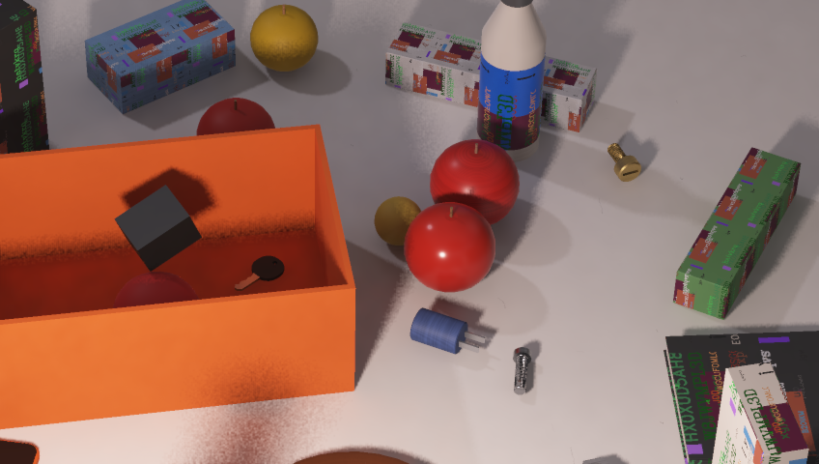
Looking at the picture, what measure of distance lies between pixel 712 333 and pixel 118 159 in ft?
1.720

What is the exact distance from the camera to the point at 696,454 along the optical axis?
219.4 centimetres

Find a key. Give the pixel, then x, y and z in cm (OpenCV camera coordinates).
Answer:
(263, 272), at (-12.6, 3.5, 235.1)

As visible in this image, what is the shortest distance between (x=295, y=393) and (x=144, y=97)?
0.393 meters

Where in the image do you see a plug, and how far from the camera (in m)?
(442, 332), 2.279 m

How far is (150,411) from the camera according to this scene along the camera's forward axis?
2.236 m

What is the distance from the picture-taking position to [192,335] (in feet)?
7.165

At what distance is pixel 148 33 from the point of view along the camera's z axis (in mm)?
2518

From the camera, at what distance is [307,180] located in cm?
235.5

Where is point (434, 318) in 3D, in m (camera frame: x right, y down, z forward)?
(0.021, 0.072, 2.286)

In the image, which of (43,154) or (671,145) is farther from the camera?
(671,145)

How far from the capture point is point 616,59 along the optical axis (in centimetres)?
257.7

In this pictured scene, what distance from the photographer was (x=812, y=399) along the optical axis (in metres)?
2.241

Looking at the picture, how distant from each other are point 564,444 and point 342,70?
0.503m

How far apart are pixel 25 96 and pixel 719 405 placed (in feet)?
2.179

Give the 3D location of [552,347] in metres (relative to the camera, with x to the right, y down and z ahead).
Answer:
(0.121, 0.097, 2.302)

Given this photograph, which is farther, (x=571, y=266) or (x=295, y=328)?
(x=571, y=266)

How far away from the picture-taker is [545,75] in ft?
8.191

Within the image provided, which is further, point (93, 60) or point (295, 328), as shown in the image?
point (93, 60)
